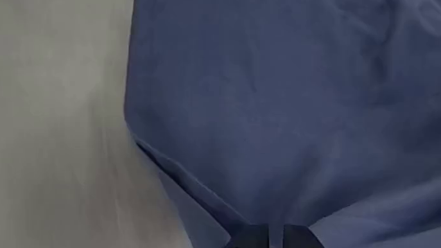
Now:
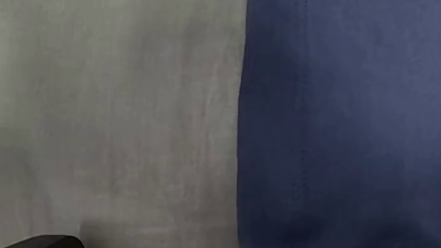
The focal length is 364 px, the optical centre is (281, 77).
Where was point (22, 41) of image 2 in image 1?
out of view
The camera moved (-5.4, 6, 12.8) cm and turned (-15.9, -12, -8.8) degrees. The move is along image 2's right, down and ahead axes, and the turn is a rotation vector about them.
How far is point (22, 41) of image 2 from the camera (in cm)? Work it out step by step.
In image 1: out of view, so can't triangulate
Depth by eye ≈ 10.1 cm
